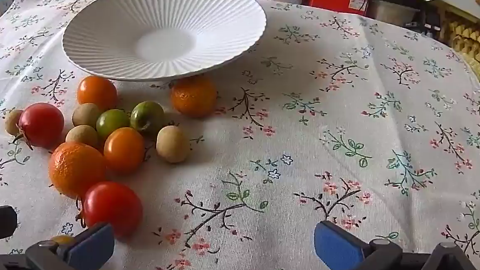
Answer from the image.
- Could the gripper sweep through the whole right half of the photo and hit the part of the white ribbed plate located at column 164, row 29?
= no
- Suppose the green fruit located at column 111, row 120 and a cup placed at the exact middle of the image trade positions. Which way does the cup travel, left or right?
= left
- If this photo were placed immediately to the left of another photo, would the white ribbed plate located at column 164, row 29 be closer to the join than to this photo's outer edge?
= no
